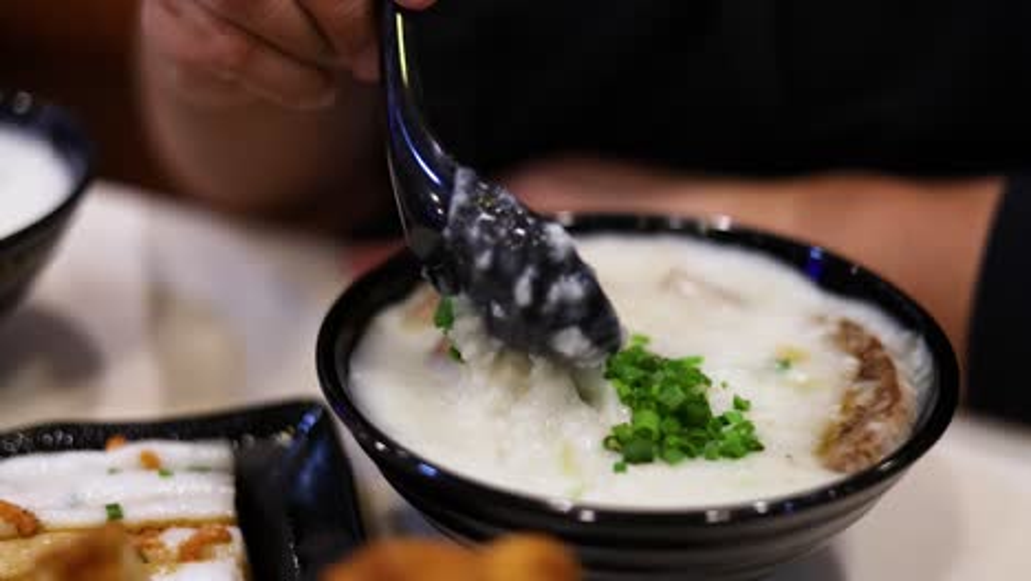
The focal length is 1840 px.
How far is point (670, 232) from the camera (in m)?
0.605
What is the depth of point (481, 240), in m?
0.482
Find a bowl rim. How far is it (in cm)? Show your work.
Location: (650, 516)
Endpoints: (324, 388), (954, 384)
Span in pixels = √((954 − 324)² + (388 − 384)²) = 630 px
True span ≈ 16.5 cm
Distance = focal length × true span ÷ span in pixels = 1840 × 16.5 ÷ 630 = 48.2 cm
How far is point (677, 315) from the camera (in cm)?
56.4
